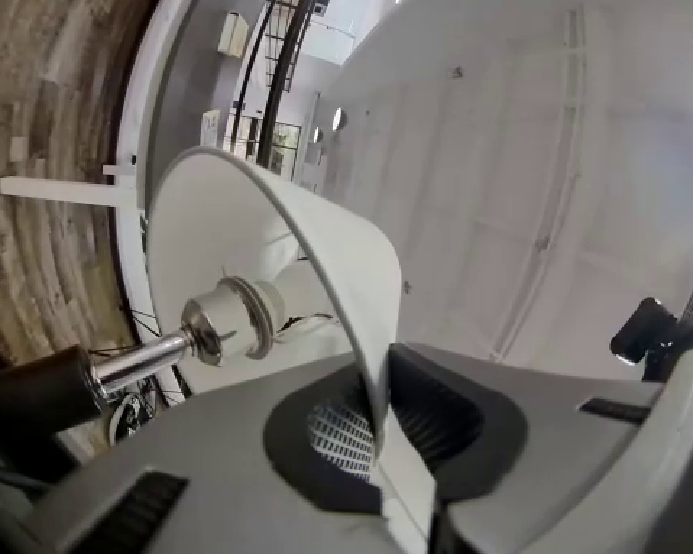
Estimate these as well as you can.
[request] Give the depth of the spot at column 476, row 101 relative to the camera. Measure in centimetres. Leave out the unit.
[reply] 183.1
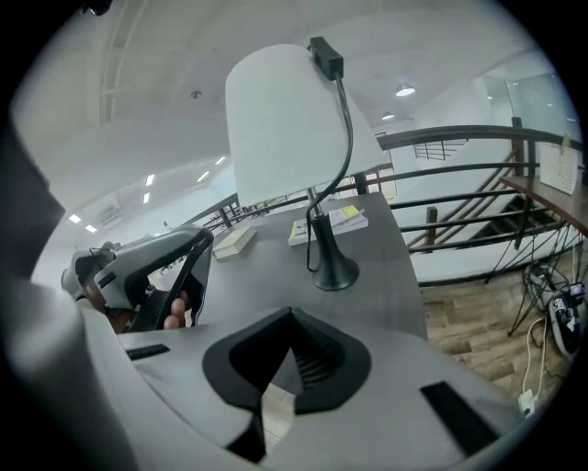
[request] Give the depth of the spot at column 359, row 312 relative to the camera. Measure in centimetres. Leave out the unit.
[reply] 19.2
